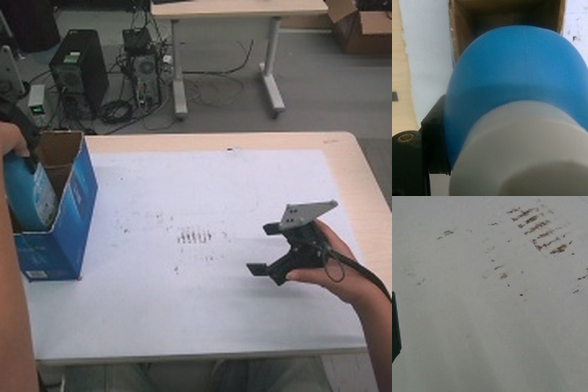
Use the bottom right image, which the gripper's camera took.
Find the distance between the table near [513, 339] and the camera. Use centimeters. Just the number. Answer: 17.5
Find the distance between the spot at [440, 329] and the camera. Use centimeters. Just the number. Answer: 18.5
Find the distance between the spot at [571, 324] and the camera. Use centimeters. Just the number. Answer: 17.7
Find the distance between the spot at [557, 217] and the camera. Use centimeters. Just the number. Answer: 23.9
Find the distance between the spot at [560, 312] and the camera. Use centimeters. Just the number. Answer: 18.3
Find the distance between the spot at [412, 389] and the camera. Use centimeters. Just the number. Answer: 16.3
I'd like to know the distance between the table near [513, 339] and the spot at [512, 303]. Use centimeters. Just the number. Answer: 2.9
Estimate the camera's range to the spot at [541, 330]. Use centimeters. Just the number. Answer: 17.7
